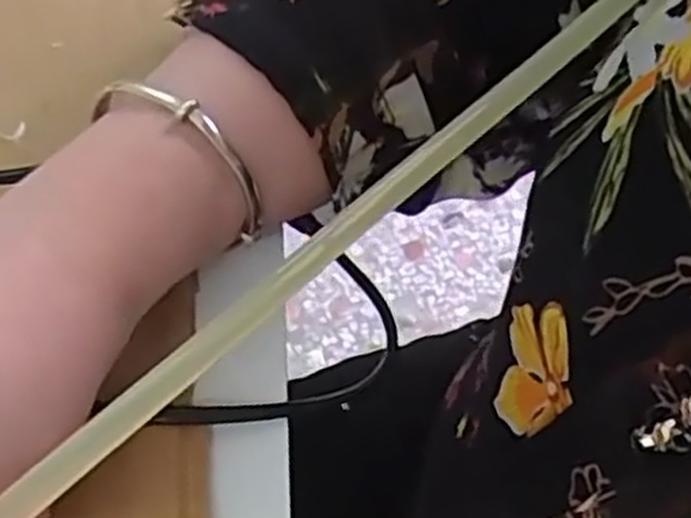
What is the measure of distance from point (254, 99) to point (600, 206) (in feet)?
0.332

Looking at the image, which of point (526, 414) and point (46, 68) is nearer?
point (526, 414)

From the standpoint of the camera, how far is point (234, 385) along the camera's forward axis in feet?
0.908

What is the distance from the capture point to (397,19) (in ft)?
0.932

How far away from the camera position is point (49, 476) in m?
0.160

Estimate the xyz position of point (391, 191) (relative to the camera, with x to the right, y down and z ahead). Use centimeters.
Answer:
(1.0, -1.4, 19.5)

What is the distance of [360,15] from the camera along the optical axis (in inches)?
11.01

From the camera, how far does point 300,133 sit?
0.874 feet

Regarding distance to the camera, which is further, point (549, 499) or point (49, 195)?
point (549, 499)

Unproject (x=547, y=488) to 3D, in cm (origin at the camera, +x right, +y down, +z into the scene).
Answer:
(6.2, 7.1, 28.0)

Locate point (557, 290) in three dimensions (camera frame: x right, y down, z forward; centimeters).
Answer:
(6.1, 0.9, 26.3)

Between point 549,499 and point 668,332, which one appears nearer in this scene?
point 668,332

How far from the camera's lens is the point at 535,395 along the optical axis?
0.291 m

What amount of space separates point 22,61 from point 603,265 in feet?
0.746

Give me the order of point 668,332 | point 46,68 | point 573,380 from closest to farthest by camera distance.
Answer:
point 668,332 → point 573,380 → point 46,68

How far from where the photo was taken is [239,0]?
0.282 m

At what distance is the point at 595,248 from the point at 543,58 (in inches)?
2.15

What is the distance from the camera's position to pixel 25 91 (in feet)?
1.076

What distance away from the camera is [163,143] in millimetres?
247

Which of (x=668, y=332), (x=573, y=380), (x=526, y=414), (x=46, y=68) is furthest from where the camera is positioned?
(x=46, y=68)

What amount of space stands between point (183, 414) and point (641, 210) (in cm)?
13.8

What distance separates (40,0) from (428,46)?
0.579 feet

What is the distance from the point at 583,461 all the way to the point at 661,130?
100mm
